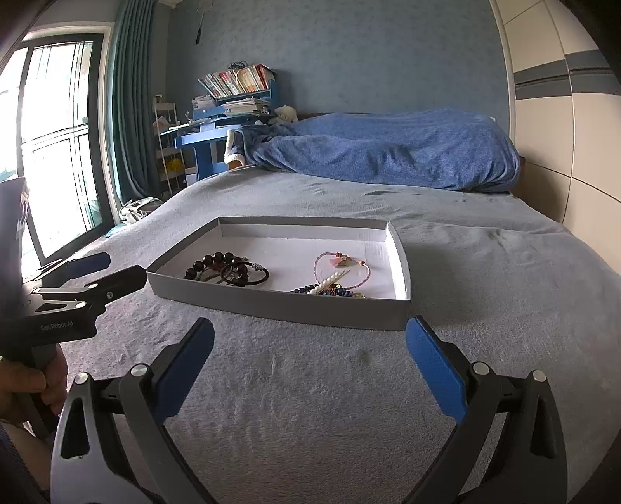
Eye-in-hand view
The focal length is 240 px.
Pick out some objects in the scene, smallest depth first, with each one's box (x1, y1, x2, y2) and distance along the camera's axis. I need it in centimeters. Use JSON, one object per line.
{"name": "dark beaded bracelet", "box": [184, 252, 248, 281], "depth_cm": 30.0}
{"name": "pink braided bracelet", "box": [314, 252, 371, 290], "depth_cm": 30.6}
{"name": "gray shallow box", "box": [147, 217, 410, 330], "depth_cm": 36.0}
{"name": "blue blanket", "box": [227, 109, 520, 192], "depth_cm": 78.2}
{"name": "white bag", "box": [119, 197, 163, 225], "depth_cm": 135.2}
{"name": "blue desk", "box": [175, 116, 257, 180], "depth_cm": 156.5}

